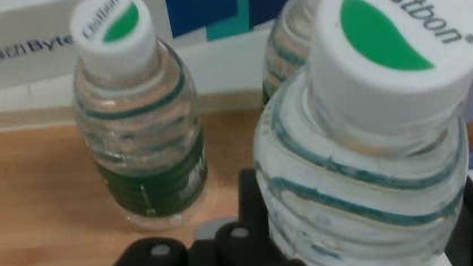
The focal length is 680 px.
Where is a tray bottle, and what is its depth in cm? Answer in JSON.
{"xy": [136, 116], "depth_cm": 31.1}
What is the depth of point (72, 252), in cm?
43.9
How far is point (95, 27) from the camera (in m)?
0.28
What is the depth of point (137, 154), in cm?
33.3
